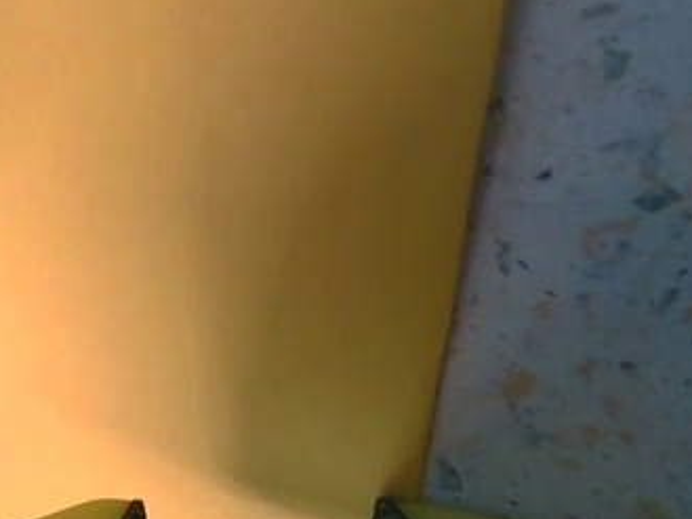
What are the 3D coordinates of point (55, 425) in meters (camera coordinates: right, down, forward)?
(-0.042, 0.024, 0.115)

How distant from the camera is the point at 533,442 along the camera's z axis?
0.083 metres

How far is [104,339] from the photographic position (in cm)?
10.5

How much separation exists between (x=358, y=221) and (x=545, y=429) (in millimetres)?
27

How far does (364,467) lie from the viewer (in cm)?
9.3

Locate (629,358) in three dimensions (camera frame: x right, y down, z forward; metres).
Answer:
(0.025, 0.009, 0.076)

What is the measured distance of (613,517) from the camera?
0.268 feet

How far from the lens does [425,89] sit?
7.7 centimetres

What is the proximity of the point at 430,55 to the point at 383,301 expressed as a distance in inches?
0.99

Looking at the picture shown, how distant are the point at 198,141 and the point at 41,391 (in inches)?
1.93

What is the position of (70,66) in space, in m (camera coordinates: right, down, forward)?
(-0.033, -0.023, 0.095)

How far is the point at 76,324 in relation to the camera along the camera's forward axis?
10.7cm

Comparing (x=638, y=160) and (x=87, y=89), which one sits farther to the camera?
(x=87, y=89)

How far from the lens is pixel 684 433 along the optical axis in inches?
3.00

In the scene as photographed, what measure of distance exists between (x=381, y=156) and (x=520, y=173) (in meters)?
0.013

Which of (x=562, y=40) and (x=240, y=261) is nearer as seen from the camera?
(x=562, y=40)

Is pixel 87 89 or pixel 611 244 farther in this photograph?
pixel 87 89

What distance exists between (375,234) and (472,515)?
3.0 centimetres

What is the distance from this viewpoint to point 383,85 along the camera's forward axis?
78 mm

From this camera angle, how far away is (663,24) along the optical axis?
6.8 cm
